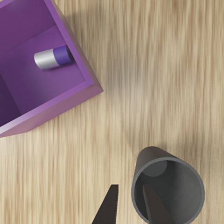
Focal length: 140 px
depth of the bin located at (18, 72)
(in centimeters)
25.0 centimeters.

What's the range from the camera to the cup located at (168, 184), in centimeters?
19.2 centimeters.

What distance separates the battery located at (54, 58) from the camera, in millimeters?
216 millimeters.

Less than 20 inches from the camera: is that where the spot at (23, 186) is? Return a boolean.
True

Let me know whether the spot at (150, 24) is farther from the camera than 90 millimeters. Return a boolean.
True

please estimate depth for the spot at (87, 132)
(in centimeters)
23.9 centimeters.

